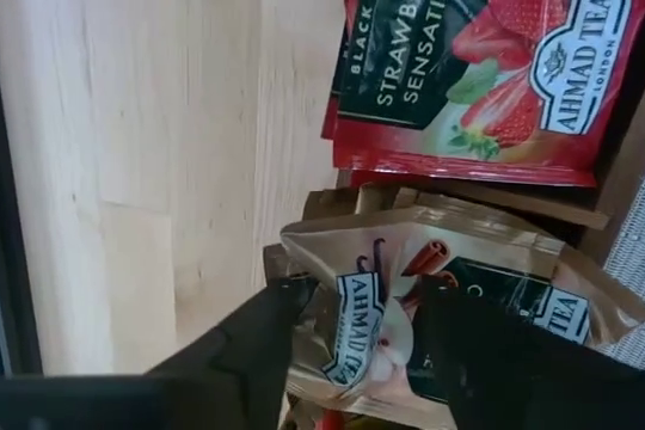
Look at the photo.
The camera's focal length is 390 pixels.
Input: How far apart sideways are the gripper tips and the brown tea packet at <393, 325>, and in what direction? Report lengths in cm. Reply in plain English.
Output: The side-to-side move that centers the gripper on the brown tea packet at <393, 325> is 1.0 centimetres to the right.
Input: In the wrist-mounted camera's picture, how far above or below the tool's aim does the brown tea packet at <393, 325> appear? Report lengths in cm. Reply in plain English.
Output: In gripper coordinates, the vertical delta from the gripper's pointing axis to the brown tea packet at <393, 325> is 0.5 centimetres down.
